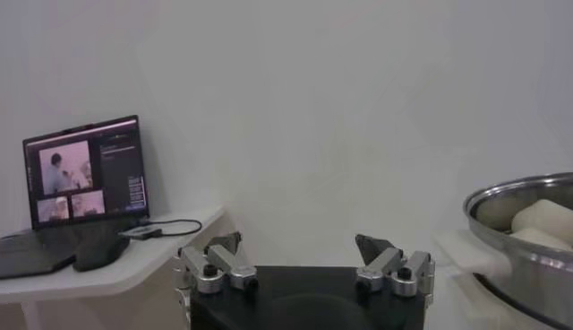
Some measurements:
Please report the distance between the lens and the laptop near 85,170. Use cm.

around 74.7 centimetres

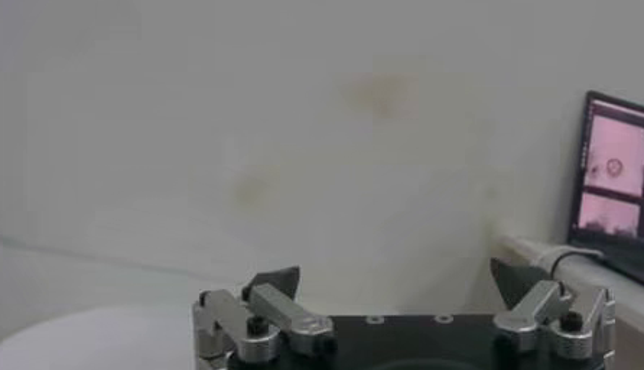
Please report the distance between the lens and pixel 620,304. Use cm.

around 44.1 centimetres

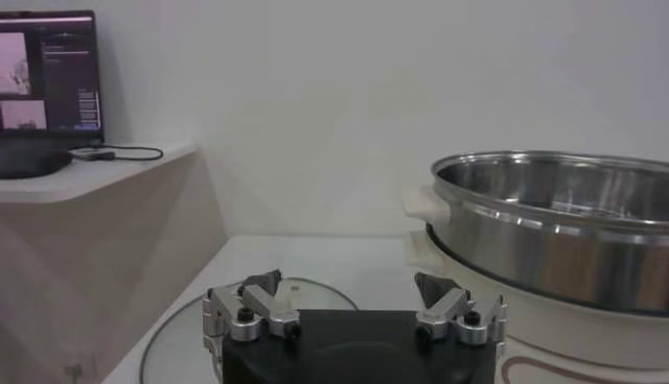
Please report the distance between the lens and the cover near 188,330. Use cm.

around 46.8 centimetres

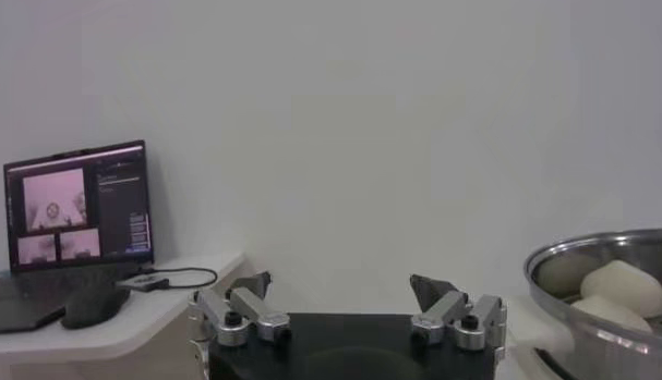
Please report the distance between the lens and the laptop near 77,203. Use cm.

around 74.9 centimetres

